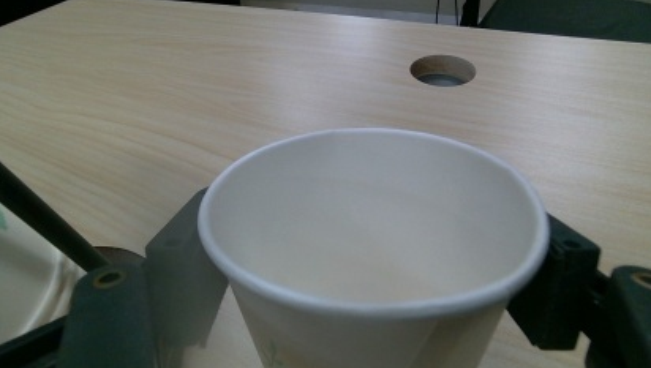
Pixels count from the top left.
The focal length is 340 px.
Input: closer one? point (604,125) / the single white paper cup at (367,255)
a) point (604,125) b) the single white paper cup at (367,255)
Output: b) the single white paper cup at (367,255)
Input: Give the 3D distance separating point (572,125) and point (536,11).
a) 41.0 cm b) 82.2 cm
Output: b) 82.2 cm
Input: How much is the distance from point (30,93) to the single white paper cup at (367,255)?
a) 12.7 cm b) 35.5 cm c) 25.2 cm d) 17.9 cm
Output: b) 35.5 cm
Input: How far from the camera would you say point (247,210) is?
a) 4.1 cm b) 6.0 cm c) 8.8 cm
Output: c) 8.8 cm
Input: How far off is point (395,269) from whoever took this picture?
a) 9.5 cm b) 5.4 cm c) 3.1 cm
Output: a) 9.5 cm
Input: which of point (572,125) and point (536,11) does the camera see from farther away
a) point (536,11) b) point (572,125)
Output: a) point (536,11)
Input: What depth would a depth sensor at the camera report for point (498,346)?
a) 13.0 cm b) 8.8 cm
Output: a) 13.0 cm
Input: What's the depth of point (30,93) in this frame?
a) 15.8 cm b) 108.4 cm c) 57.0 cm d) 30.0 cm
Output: d) 30.0 cm
